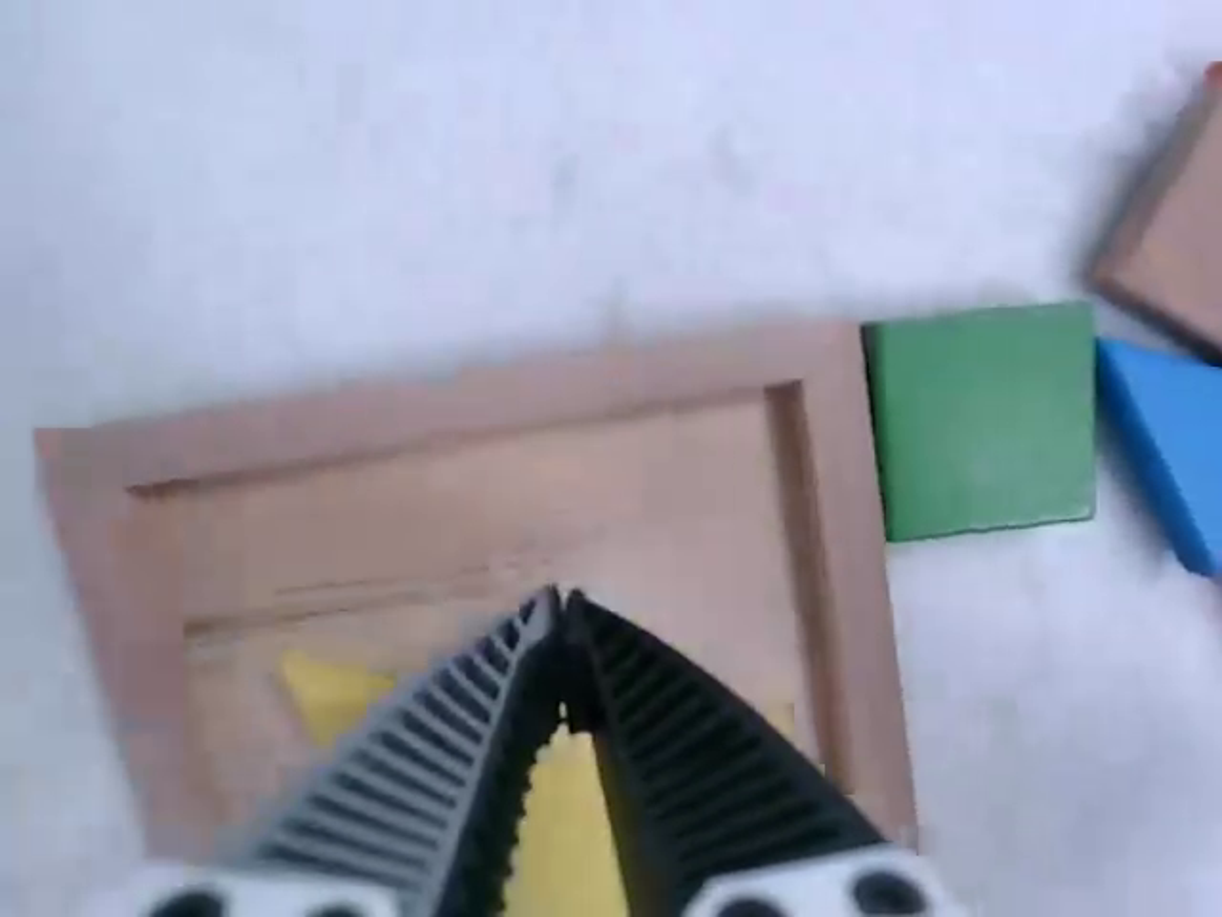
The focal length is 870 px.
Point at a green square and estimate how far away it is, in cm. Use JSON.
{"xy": [982, 396], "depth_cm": 13.2}
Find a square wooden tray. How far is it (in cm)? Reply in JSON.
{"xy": [680, 478], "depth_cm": 13.2}
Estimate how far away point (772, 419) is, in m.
0.131
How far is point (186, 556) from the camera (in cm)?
12.9
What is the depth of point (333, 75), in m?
0.118
